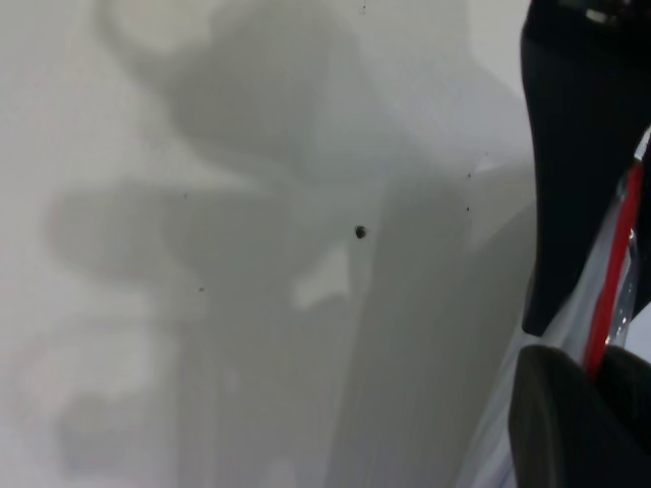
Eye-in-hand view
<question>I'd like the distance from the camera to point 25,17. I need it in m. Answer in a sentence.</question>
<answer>Point 25,17 lies at roughly 0.211 meters from the camera.</answer>
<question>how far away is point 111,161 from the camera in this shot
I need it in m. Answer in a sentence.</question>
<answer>Point 111,161 sits 0.216 meters from the camera.</answer>
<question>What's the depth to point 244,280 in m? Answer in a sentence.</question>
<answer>From the lens, point 244,280 is about 0.225 meters away.</answer>
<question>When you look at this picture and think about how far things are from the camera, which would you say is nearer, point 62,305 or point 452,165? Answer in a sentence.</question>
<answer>Comparing point 62,305 with point 452,165, the nearer to the camera is point 62,305.</answer>
